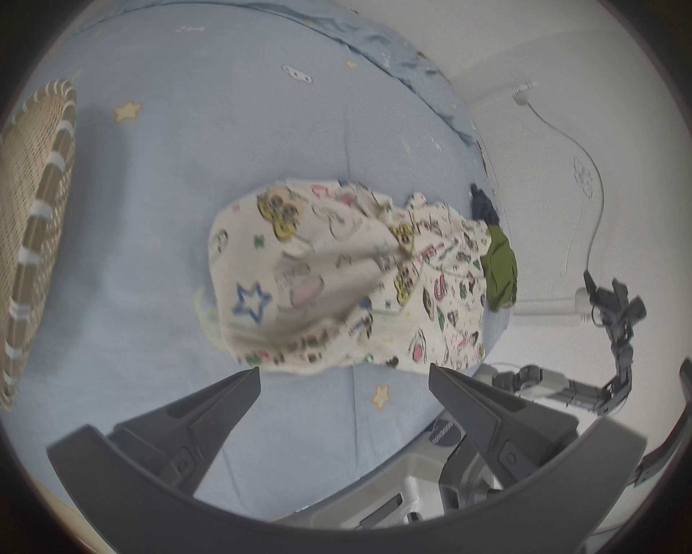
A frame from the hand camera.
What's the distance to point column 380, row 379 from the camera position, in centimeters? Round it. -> 22
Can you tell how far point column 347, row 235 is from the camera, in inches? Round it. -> 6
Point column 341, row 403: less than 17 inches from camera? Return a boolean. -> true
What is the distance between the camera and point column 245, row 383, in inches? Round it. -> 3
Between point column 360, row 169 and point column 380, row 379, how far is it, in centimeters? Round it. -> 28
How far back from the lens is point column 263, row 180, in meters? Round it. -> 0.16
